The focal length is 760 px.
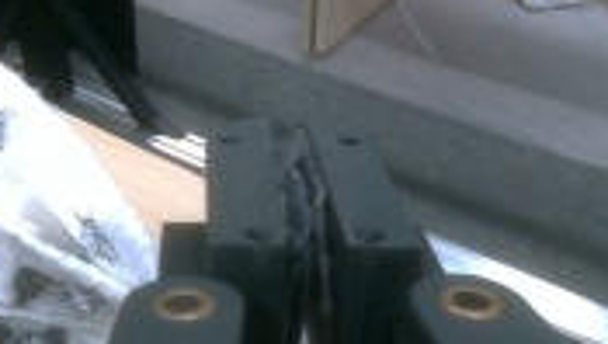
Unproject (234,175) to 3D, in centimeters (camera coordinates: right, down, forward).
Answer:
(-0.9, 0.0, 9.3)

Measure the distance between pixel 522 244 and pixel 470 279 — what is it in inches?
55.67

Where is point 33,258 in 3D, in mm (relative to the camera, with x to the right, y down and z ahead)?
(-42, 14, 114)

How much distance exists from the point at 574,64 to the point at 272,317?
195.1 centimetres

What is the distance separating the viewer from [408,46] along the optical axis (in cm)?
192.3

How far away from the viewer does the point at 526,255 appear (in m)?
1.42

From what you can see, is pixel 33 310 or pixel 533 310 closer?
pixel 533 310

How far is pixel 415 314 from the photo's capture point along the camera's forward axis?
7.2cm

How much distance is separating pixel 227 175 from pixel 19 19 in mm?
1567

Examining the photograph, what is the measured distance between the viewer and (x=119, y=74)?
1533 mm

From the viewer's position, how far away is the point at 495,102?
176.0cm

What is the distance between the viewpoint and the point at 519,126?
1.70 meters

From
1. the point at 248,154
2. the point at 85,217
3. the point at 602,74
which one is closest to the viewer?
the point at 248,154

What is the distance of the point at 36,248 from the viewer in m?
0.11

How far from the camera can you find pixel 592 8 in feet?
6.93

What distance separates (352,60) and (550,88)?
0.46m

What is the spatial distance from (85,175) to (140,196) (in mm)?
470

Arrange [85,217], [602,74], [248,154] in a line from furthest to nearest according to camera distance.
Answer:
[602,74] > [85,217] > [248,154]

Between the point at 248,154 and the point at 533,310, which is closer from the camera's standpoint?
the point at 533,310

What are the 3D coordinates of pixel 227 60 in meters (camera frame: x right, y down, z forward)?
(-0.193, -0.276, 1.852)

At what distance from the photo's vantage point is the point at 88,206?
122 millimetres

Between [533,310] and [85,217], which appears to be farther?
[85,217]

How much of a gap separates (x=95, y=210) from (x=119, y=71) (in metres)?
1.47
